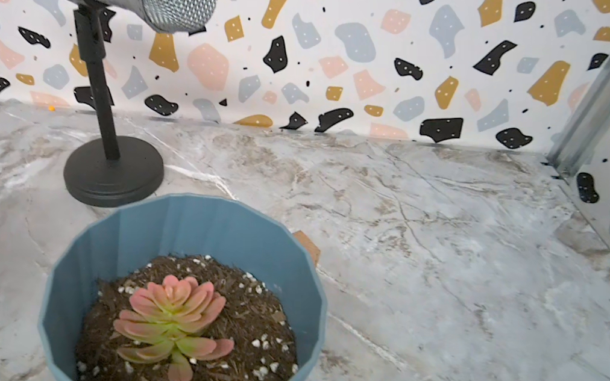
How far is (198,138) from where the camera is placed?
20.43 inches

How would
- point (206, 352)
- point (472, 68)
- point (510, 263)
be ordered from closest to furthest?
point (206, 352)
point (510, 263)
point (472, 68)

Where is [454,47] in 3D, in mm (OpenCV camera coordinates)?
(174, -161, 573)

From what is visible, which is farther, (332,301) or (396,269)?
(396,269)

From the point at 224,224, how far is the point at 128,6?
0.153 m

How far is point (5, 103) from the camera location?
0.534 metres

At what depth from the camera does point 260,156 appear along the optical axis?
51.4cm

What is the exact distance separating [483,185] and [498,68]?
14.9 centimetres

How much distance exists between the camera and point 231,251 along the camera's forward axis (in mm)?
259

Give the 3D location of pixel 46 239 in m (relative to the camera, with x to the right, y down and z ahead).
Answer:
(-0.247, 0.043, 0.344)

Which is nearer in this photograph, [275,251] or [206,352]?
[206,352]

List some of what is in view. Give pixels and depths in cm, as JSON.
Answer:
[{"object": "succulent", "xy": [175, 328], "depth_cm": 20.3}]

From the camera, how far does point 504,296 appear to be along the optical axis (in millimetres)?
409

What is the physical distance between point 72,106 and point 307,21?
1.141 ft

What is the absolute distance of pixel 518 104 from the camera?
62.4cm

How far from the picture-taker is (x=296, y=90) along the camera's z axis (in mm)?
584

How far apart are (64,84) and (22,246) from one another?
289 mm

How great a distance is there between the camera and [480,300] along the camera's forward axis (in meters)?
0.400
